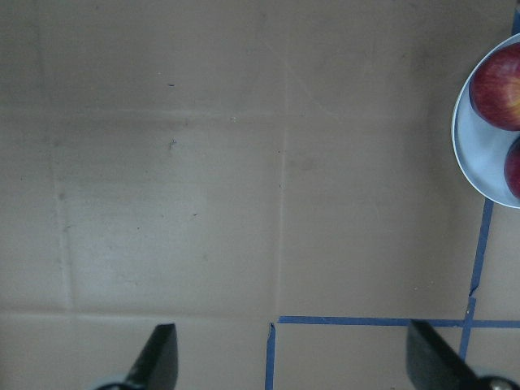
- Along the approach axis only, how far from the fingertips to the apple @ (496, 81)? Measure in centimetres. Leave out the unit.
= 18.4
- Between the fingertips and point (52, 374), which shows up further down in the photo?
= point (52, 374)
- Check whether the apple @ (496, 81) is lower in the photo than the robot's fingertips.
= no
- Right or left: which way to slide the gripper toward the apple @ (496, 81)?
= right
